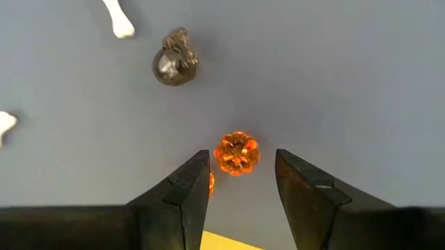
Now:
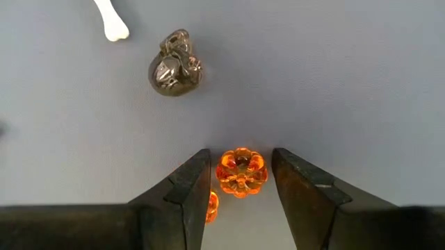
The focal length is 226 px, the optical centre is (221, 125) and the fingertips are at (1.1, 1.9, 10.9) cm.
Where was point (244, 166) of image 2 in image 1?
[240, 147]
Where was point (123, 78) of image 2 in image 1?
[130, 69]
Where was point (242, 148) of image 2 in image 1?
[239, 132]
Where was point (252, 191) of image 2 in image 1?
[245, 170]
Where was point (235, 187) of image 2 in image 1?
[231, 166]
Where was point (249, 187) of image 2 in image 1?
[244, 167]
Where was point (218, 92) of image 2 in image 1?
[211, 81]
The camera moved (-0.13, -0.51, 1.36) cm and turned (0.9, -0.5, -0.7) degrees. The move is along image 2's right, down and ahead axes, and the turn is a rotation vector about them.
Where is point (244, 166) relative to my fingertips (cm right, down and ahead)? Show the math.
Match in image 1: (240, 147)
Lens distortion: small
Without the rotation = (240, 147) rotated by (-0.9, 0.5, 0.7) degrees = (242, 151)
Shift in y = 151 − 166 = -15 px
Pixels from centre = 151 − 125 = 26 px
Depth = (focal length × move down − pixels from centre × move ahead) / shift = (226 × (-0.51) − 26 × 1.36) / (-15) = (-115.26 − 35.36) / (-15) = -150.62 / (-15) = 10.0 cm
Right of the camera = (x − centre x) × depth / focal length = (244 − 221) × 10.0 / 226 = 1.0 cm
Down from the camera = (y − centre y) × depth / focal length = (166 − 125) × 10.0 / 226 = 1.8 cm
Offset = (right, down, depth) − fingertips = (1.0, 1.8, 10.0) − (1.1, 1.9, 10.9) = (-0.1, -0.1, -0.9) cm
Would closing now pinch that exact spot? yes
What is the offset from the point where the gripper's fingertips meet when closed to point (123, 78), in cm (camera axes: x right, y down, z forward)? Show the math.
Match in image 1: (130, 69)
Lens distortion: small
Without the rotation = (130, 69) rotated by (-0.9, 0.5, 0.7) degrees = (133, 72)
Shift in x = 133 − 123 = 10 px
Pixels from centre = 133 − 221 = -88 px
Depth = (focal length × move right − pixels from centre × move ahead) / shift = (226 × (-0.13) − (-88) × 1.36) / 10 = (-29.38 − (-119.68)) / 10 = 90.3 / 10 = 9.0 cm
Right of the camera = (x − centre x) × depth / focal length = (123 − 221) × 9.0 / 226 = -3.9 cm
Down from the camera = (y − centre y) × depth / focal length = (78 − 125) × 9.0 / 226 = -1.9 cm
Offset = (right, down, depth) − fingertips = (-3.9, -1.9, 9.0) − (1.1, 1.9, 10.9) = (-5.0, -3.8, -1.9) cm
Would closing now pinch that exact spot? no
